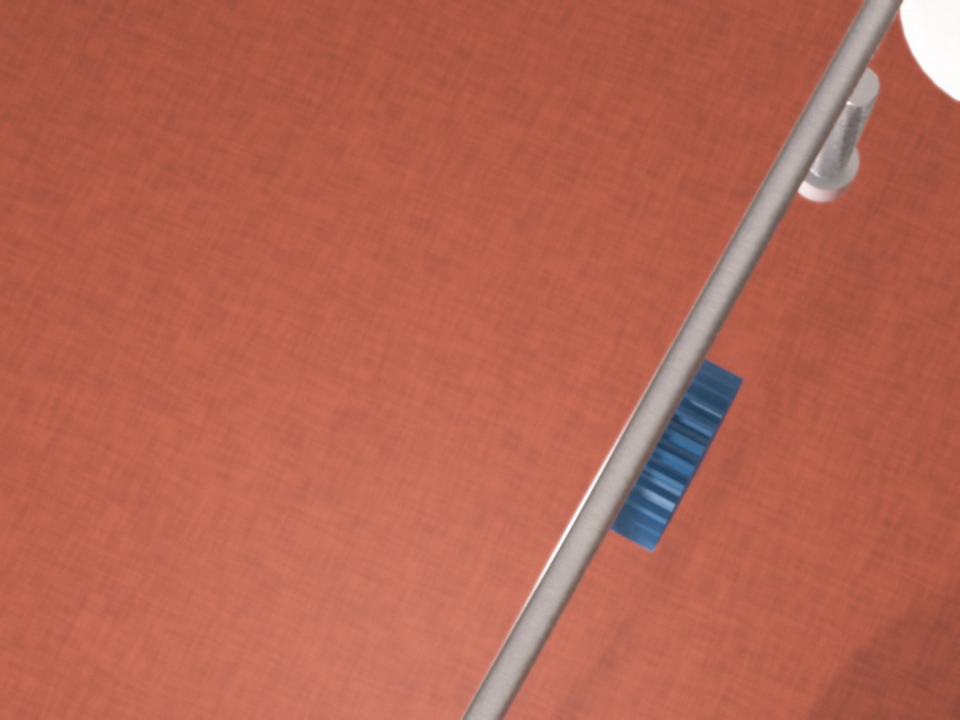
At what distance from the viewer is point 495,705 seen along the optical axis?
1.981 ft

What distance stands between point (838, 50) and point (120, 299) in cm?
48.7

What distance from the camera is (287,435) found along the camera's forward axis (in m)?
1.058

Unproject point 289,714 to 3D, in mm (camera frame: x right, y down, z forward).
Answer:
(-75, 139, 1029)

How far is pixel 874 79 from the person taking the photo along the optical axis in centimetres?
69.3

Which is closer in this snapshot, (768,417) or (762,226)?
(762,226)

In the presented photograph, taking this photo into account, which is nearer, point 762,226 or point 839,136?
point 762,226

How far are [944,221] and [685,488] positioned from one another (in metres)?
0.464

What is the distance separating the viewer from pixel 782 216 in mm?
638

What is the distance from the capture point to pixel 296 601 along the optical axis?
104.1 centimetres

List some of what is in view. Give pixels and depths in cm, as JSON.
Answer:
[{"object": "gear", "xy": [677, 456], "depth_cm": 63.5}]

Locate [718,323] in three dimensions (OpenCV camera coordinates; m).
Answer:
(0.057, -0.009, 0.629)

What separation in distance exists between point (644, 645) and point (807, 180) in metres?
0.334

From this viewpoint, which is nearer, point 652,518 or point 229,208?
point 652,518

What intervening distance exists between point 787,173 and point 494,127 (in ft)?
1.521

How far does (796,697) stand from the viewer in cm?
103.3

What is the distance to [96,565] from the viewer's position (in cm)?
104.4

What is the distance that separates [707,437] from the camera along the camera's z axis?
2.088 feet
